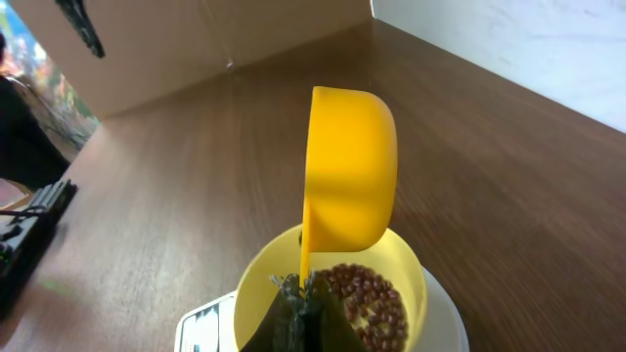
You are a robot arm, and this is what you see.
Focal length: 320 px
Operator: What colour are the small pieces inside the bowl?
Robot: The small pieces inside the bowl are reddish brown.
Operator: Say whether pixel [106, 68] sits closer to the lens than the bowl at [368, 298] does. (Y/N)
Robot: N
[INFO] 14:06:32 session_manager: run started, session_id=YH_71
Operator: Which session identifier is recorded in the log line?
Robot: The recorded session identifier is YH_71.
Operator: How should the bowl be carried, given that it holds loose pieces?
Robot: Keep it level and steady.
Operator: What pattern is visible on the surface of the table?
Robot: The table surface has a wood-grain pattern.
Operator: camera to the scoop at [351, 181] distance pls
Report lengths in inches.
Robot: The camera sees the scoop at [351, 181] at a depth of 3.9 inches.
